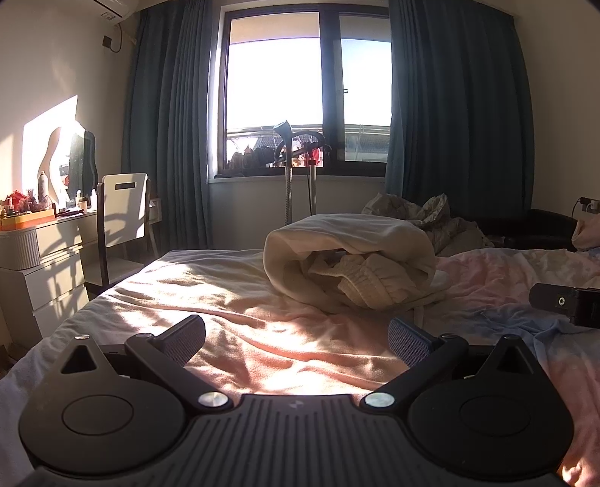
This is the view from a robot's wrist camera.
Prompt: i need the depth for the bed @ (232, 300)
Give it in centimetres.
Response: 48.1 centimetres

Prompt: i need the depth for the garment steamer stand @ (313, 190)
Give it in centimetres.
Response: 146.0 centimetres

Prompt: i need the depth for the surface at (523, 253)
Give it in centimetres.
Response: 72.7 centimetres

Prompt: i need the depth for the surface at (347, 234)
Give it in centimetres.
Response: 48.3 centimetres

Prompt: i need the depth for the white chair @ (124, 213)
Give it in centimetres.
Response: 120.1 centimetres

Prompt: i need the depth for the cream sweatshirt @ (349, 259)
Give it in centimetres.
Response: 48.7 centimetres

